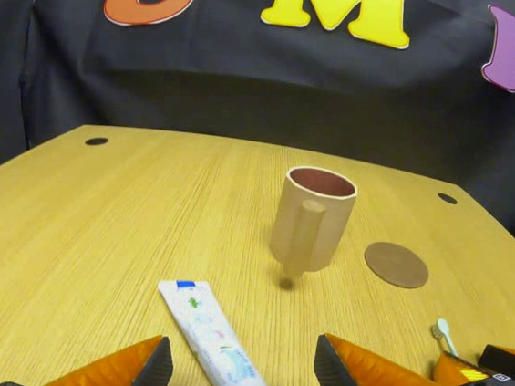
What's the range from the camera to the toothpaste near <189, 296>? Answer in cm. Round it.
Its depth is about 23 centimeters.
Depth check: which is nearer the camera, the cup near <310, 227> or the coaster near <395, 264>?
The cup is closer to the camera.
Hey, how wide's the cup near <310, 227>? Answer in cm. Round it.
I'd estimate 7 centimeters.
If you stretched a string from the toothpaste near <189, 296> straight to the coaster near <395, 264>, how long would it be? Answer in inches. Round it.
Just about 10 inches.
